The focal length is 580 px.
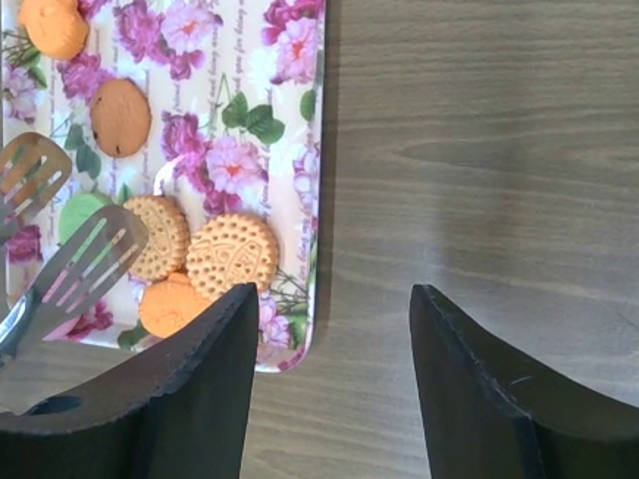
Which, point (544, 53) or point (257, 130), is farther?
point (257, 130)

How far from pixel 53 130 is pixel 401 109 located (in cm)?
22.0

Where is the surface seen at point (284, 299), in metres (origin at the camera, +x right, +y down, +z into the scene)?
(-0.018, 0.031, 0.298)

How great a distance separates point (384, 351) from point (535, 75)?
144 mm

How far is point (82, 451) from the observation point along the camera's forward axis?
0.172ft

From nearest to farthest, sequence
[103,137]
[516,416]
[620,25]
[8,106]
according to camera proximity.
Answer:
[516,416] → [620,25] → [103,137] → [8,106]

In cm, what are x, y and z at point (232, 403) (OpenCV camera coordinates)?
(-1.8, 3.4, 11.8)

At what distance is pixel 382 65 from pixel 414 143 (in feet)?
0.134

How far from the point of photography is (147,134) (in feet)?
1.065

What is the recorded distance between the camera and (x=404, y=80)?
0.272 meters

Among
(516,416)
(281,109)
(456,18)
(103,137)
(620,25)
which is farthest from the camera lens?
(103,137)

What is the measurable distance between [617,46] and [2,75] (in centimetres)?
36.1

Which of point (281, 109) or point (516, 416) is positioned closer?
point (516, 416)

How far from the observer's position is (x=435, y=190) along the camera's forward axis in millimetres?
268

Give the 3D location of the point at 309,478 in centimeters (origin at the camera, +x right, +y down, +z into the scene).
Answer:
(-0.5, 12.7, 30.1)

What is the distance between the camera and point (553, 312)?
9.80 inches

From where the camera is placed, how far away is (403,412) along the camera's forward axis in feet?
0.914

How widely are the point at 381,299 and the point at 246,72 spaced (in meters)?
0.135

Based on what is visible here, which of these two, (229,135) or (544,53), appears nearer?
(544,53)

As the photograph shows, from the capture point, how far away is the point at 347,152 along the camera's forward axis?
11.18 inches

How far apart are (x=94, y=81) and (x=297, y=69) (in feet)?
0.432

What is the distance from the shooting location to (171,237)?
1.019 ft

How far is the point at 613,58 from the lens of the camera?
0.776 feet
